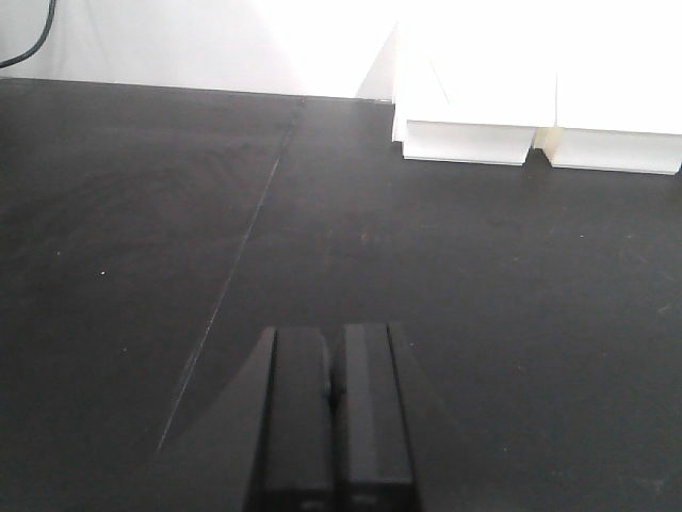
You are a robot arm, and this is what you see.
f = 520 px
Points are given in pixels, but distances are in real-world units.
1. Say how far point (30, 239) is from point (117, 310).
It comes to 5.0 in.
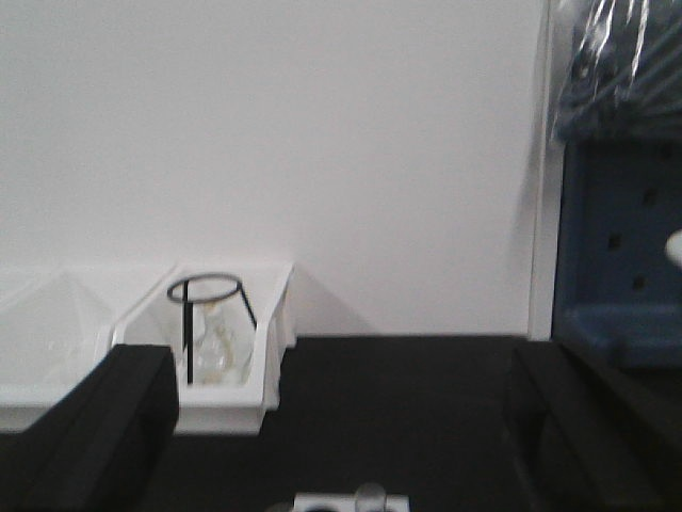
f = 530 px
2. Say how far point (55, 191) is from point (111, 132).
It comes to 4.4 in.
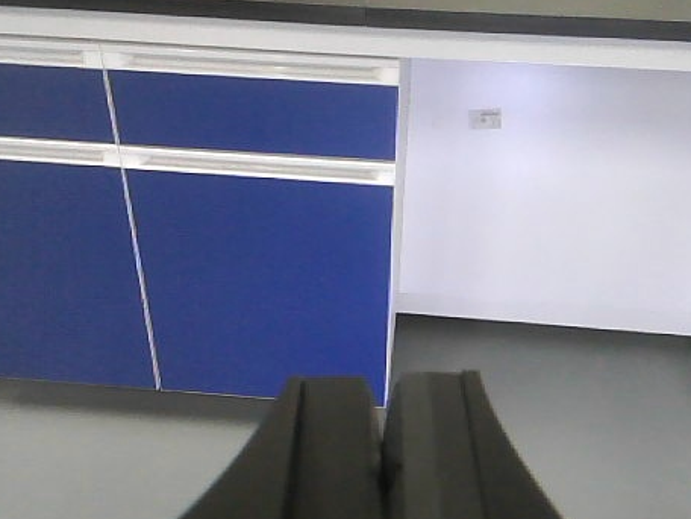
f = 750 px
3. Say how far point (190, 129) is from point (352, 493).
It comes to 39.3 in.
